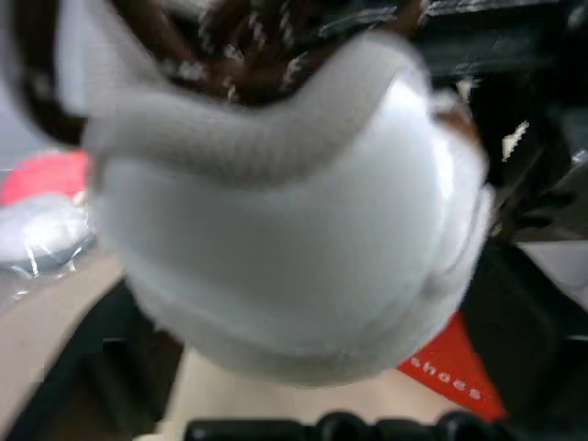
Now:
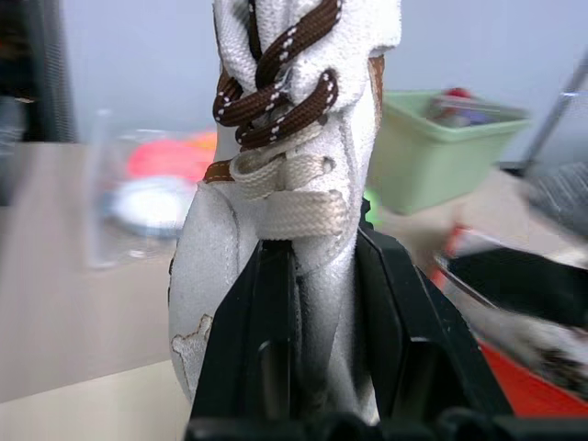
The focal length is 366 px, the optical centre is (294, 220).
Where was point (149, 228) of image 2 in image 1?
[25, 261]
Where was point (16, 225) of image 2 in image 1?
out of view
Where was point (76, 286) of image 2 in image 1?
out of view
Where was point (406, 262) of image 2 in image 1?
on the gripper
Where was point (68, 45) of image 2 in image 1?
out of view
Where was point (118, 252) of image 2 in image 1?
out of view
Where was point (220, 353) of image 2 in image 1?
on the gripper
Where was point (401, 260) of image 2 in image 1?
on the gripper
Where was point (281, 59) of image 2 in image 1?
moved
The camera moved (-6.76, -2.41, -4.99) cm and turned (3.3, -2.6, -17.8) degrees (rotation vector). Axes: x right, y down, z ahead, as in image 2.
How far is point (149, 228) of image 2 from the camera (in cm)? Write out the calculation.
In image 1: (25, 261)
Lens distortion: small
Without the rotation = (25, 261) rotated by (-3.3, 2.6, 17.8) degrees = (46, 201)
Parallax in x = 46 - 149 = -103 px
Pixels from centre = 46 - 294 = -248 px
Depth = (focal length * move right - pixels from centre * move ahead) / parallax = (366 * (-6.76) - (-248) * (-4.99)) / (-103) = (-2474.16 - 1237.52) / (-103) = -3711.68 / (-103) = 36.0 cm
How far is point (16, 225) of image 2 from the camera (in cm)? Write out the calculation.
In image 1: out of view, so can't triangulate
Depth ≈ 35.4 cm
